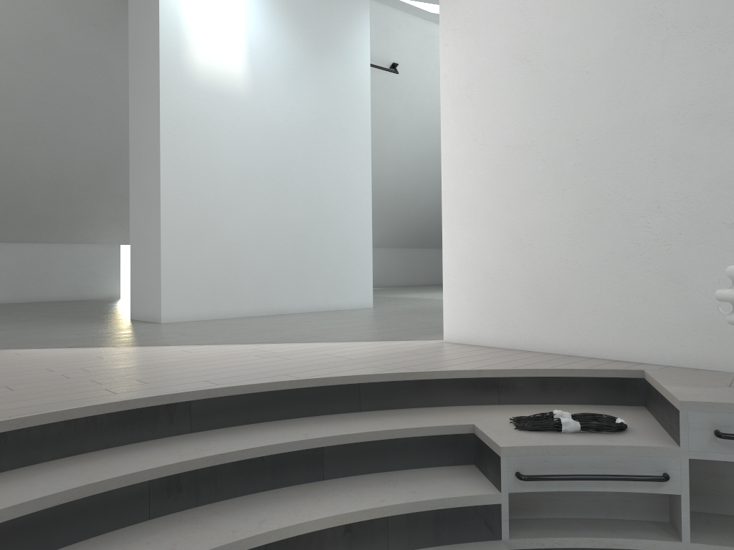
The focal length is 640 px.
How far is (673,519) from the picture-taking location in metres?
2.46

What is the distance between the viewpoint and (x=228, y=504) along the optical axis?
229 centimetres

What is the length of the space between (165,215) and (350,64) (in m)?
2.97

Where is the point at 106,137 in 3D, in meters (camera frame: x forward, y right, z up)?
(8.68, -3.56, 1.62)

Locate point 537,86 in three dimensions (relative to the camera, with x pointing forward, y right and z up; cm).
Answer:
(368, 99, 98)

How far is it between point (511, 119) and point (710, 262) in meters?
1.40

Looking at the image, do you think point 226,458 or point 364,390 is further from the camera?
point 364,390

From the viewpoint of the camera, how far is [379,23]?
909 cm

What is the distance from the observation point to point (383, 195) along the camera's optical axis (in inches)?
510

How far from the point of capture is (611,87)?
335 centimetres

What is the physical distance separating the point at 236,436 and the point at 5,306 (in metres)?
7.69

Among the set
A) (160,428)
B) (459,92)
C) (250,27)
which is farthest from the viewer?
(250,27)

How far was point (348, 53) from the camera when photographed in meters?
7.42

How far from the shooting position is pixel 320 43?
714 cm

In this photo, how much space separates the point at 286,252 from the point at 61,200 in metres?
4.46

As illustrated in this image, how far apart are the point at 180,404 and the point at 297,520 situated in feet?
2.47

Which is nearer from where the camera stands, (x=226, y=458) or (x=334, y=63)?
(x=226, y=458)

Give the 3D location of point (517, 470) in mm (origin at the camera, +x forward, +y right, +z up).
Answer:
(2382, 563, -804)

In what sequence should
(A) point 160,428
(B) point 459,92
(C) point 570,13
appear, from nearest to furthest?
(A) point 160,428 → (C) point 570,13 → (B) point 459,92

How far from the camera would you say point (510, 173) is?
3.82 meters

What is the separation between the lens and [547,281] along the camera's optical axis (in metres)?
3.63

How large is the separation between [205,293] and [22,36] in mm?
3703

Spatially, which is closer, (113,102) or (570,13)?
(570,13)
